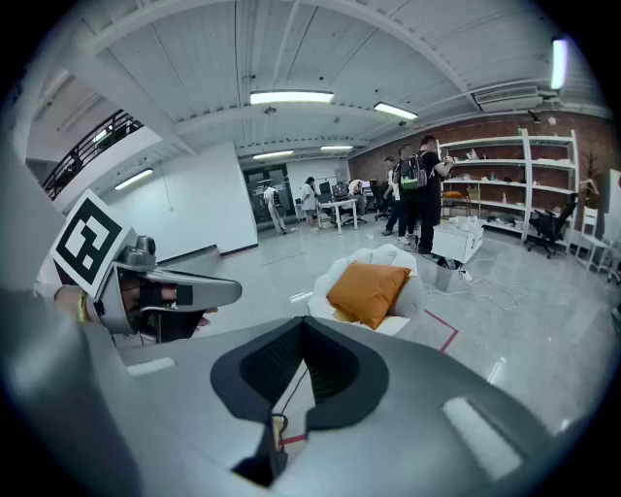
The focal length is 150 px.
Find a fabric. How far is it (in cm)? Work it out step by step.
Pixel: (309, 204)
Edge pixels: (308, 184), (308, 210)
Size in the image = 210 - 184 = 26 px
True size: about 71.1 cm
Depth = focal length * true size / size in the image = 150 * 71.1 / 26 = 410.2 cm
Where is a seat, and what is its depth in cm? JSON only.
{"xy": [404, 316], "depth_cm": 60.8}
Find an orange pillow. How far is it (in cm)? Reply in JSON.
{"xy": [365, 290], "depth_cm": 79.3}
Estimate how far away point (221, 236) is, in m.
3.458
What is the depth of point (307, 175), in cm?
503.3
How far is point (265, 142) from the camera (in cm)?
367.1
